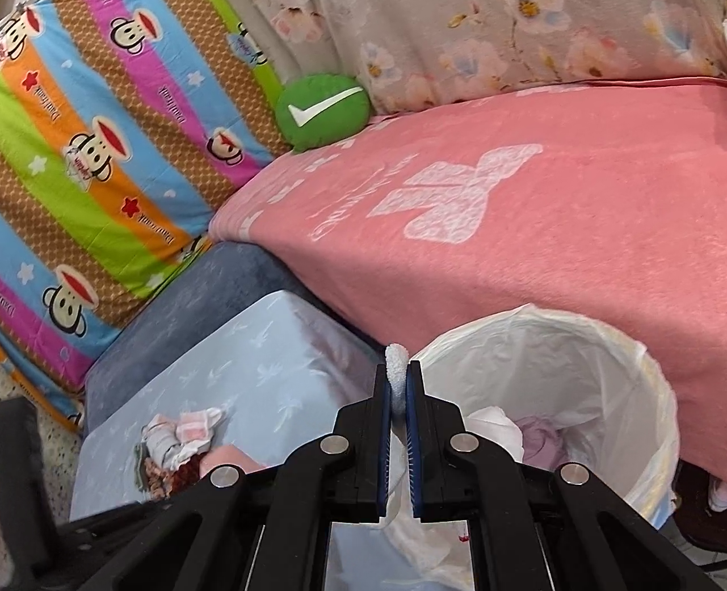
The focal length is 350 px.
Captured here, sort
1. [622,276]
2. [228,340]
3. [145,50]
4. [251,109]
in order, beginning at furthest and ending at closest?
[251,109]
[145,50]
[228,340]
[622,276]

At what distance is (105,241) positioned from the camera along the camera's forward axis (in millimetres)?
850

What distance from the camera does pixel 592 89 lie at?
0.558 m

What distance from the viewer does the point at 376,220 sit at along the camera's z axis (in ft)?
1.689

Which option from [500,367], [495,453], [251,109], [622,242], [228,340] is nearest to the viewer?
[495,453]

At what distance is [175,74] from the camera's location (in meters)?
0.863

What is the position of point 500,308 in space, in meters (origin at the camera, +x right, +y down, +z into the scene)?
(0.140, 0.014, 0.343)

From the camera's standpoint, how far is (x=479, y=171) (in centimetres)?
50.0

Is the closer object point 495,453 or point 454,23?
point 495,453

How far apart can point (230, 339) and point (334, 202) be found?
0.322 m

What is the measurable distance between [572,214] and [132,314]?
118.6 centimetres

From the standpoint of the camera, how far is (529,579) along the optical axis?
37mm

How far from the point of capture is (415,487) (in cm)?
6.8

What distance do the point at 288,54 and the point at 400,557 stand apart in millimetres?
1430

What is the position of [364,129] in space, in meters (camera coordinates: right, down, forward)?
(-0.006, -0.594, 1.168)

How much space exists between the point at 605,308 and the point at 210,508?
0.998ft

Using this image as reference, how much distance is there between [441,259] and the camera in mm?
391

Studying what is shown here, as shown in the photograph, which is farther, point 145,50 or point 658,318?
point 145,50

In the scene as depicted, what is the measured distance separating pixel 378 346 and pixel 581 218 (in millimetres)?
449

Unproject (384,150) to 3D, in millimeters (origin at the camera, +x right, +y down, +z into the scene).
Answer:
(46, -353, 806)

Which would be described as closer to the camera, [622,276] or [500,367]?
[622,276]

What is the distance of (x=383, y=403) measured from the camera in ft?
0.317

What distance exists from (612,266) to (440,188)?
0.309 m
